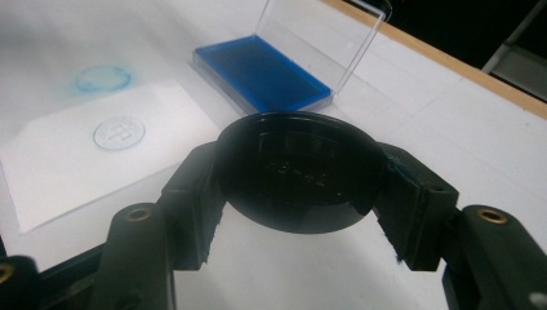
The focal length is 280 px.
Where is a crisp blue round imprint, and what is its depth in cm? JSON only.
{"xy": [103, 79], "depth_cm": 27.5}
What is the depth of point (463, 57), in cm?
147.8
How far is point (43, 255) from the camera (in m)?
0.16
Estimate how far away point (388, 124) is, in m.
0.29
